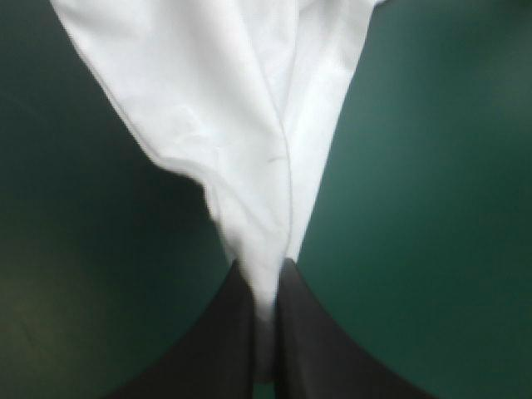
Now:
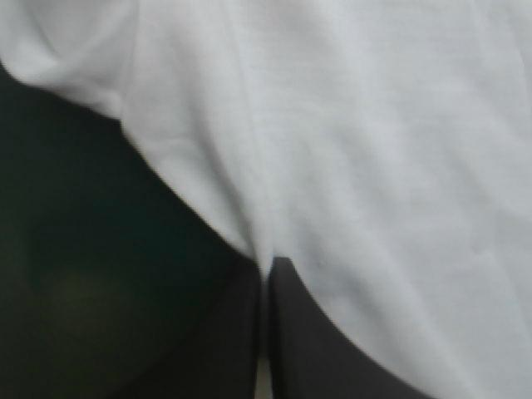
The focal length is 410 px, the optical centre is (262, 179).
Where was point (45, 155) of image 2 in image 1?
[54, 126]
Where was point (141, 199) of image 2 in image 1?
[104, 149]
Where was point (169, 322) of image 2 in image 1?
[120, 215]
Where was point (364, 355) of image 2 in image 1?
on the gripper
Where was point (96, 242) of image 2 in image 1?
[80, 171]
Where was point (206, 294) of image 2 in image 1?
[140, 200]
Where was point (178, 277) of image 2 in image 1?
[124, 190]
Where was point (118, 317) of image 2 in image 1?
[92, 212]
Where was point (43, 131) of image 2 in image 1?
[54, 115]
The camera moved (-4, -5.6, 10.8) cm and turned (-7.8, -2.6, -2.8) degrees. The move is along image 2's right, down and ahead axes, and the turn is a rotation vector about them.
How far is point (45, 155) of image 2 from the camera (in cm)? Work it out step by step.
Same point in image 1: (54, 126)
Lens distortion: small
With the camera's turn undone = (54, 126) rotated by (7.8, 2.6, 2.8) degrees = (76, 60)
Shift in y = 60 - 155 = -95 px
Pixels from centre = 60 - 179 = -119 px
Depth = (focal length × move down - pixels from centre × move ahead) / shift = (410 × (-5.6) - (-119) × 10.8) / (-95) = (-2296 - (-1285.2)) / (-95) = -1010.8 / (-95) = 10.6 cm
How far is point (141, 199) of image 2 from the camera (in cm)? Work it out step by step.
Same point in image 1: (104, 149)
Lens distortion: small
With the camera's turn undone = (104, 149) rotated by (7.8, 2.6, 2.8) degrees = (125, 86)
Shift in y = 86 - 199 = -113 px
Pixels from centre = 86 - 179 = -93 px
Depth = (focal length × move down - pixels from centre × move ahead) / shift = (410 × (-5.6) - (-93) × 10.8) / (-113) = (-2296 - (-1004.4)) / (-113) = -1291.6 / (-113) = 11.4 cm
